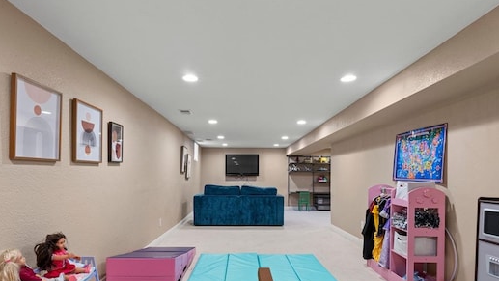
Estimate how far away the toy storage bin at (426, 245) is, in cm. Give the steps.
Opposite edges: (414, 246), (436, 246)
Actual size ≈ 24.7 cm
Size in the image = 436 − 414 = 22 px
Focal length ≈ 260 px
Distance = focal length × actual size / size in the image = 260 × 24.7 / 22 = 291.9 cm
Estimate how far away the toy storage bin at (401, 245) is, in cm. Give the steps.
Opposite edges: (394, 231), (406, 256)
Actual size ≈ 32.4 cm
Size in the image = √((406 − 394)² + (256 − 231)²) = 28 px
Distance = focal length × actual size / size in the image = 260 × 32.4 / 28 = 300.9 cm
